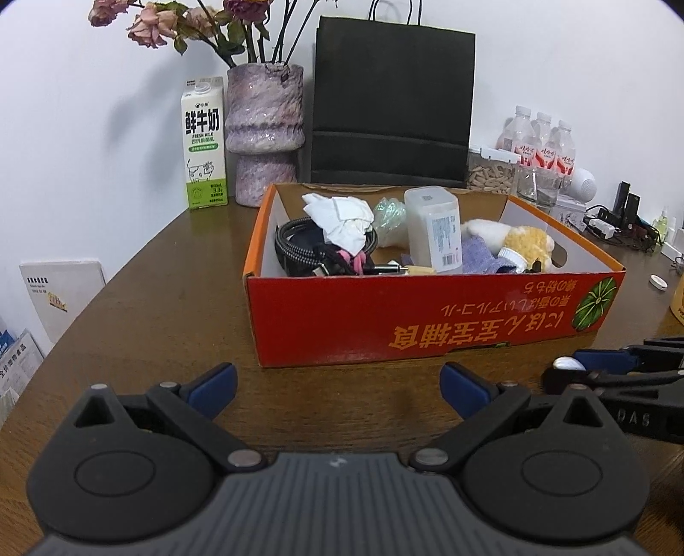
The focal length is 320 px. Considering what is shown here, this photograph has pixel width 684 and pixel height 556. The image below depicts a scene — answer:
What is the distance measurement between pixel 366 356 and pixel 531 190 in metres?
0.490

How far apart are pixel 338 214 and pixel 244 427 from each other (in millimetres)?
171

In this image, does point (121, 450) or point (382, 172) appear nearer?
point (121, 450)

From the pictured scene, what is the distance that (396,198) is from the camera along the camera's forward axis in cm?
38.3

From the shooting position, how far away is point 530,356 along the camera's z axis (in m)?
0.219

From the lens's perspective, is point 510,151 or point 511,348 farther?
point 510,151

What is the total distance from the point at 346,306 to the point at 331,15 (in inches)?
22.14

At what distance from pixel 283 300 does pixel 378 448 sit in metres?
0.098

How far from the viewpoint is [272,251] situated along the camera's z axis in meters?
0.243

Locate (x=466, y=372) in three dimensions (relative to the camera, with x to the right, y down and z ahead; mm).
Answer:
(53, 36, 122)

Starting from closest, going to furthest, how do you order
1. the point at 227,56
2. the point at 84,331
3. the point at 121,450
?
the point at 121,450 → the point at 84,331 → the point at 227,56

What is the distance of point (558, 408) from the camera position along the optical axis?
0.232 feet

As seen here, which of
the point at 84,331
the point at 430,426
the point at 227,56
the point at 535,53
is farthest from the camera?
the point at 535,53

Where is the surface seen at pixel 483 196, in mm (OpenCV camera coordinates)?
(198, -124, 395)

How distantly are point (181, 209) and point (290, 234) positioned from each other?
0.472 metres

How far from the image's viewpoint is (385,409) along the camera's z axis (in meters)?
0.182

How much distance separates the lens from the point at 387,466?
5.6 centimetres

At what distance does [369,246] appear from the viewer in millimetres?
258

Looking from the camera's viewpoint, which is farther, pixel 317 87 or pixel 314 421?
pixel 317 87

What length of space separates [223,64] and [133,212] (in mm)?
387

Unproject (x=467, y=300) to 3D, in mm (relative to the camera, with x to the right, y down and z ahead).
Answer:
(82, 8, 192)

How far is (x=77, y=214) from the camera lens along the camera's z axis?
1.969 ft

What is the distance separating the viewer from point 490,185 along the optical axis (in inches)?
19.72
